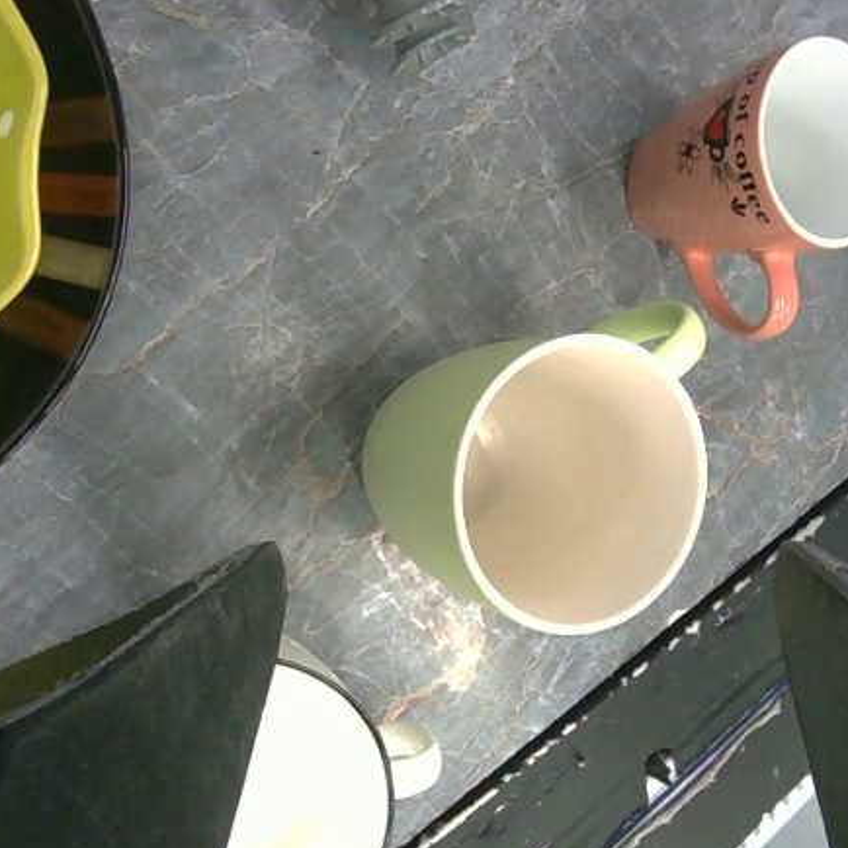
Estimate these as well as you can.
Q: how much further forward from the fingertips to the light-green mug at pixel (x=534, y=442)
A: 0.116 meters.
